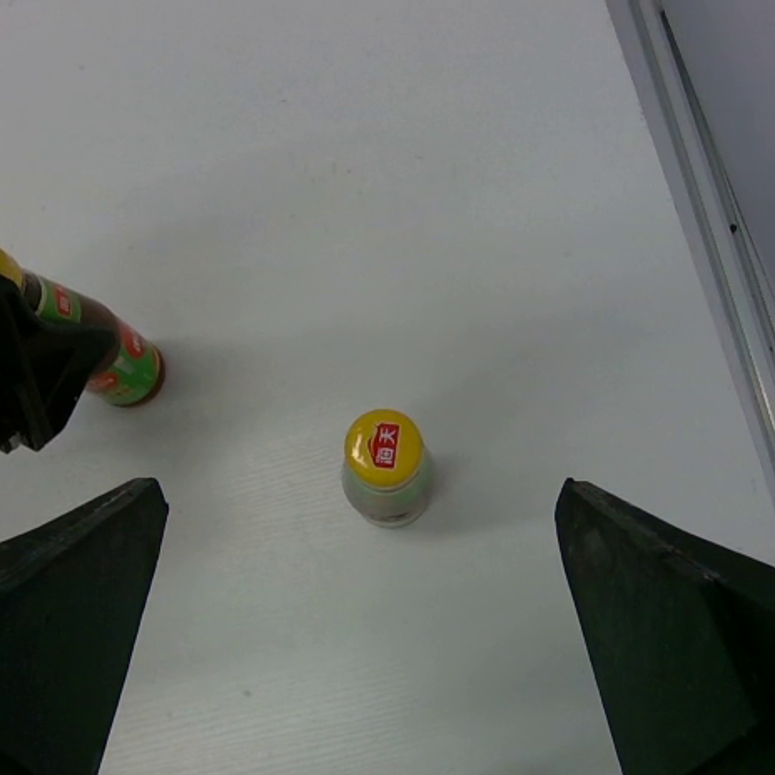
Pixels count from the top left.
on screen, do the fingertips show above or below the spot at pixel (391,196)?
below
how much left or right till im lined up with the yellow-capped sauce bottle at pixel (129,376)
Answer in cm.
left: 15.2cm
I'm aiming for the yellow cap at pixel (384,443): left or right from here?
right
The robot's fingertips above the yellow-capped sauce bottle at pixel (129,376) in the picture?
no
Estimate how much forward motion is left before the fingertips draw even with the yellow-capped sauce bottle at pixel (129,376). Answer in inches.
8.5in
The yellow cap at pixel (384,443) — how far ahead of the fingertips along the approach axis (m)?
0.084m
